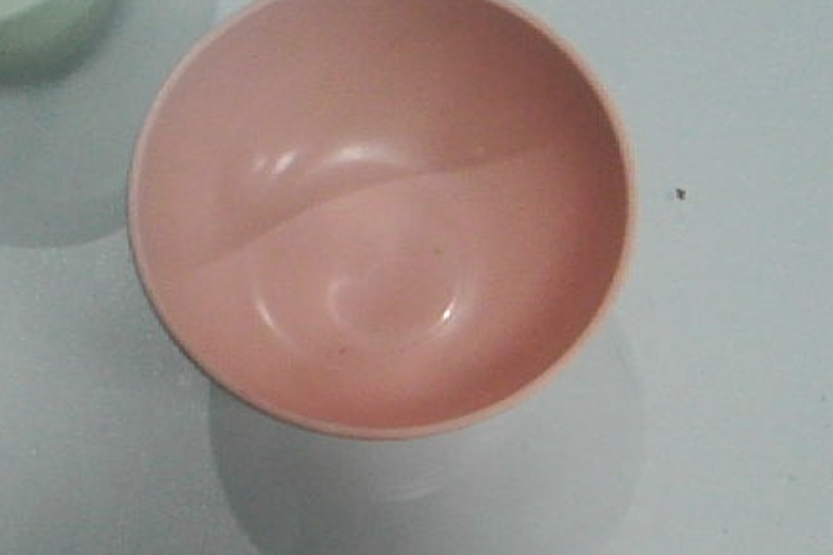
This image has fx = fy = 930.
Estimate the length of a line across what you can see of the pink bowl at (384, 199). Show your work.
Real size: about 12.6 cm
Edge pixels: (211, 34), (549, 372)
Apparent size = sqrt((549 - 211)^2 + (372 - 34)^2) = 478 px
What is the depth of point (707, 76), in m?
0.320
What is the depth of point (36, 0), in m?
0.267
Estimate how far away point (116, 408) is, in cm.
29.6
